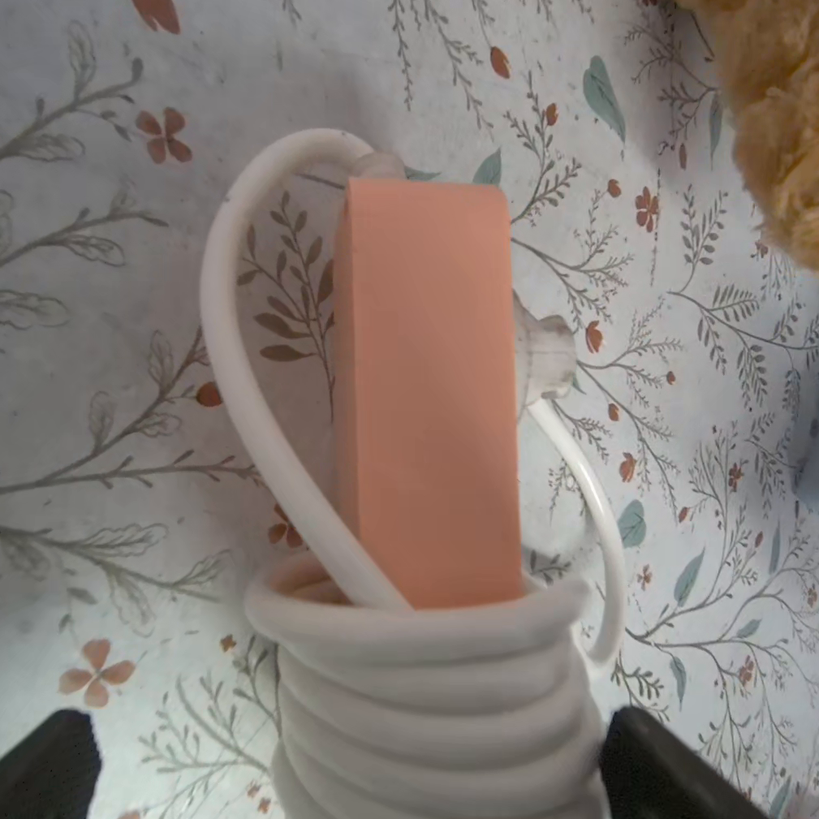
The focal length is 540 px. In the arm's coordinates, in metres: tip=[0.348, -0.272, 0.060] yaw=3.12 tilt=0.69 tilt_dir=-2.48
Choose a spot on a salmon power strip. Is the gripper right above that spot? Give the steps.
Salmon power strip: at (424, 383)
Spot straight below the gripper: (360, 734)
Error right in the picture ≈ 0.016 m
Error up in the picture ≈ 0.057 m
Picture right, in the arm's axes = (cos(yaw), sin(yaw)) = (cos(3.12), sin(3.12)) = (-1.000, 0.022)
Picture up, in the arm's axes = (-sin(yaw), cos(yaw)) = (-0.022, -1.000)
Move = error right × picture right + error up × picture up = 0.016 × (-1.000, 0.022) + 0.057 × (-0.022, -1.000) = (-0.017, -0.057) m
Target = tip + move = (0.348, -0.272) + (-0.017, -0.057) = (0.331, -0.329) m
Length of the move = √((-0.017)² + (-0.057)²) = 0.059 m
Lined up (within 0.02 m)? 0.059 ≥ 0.02, so no
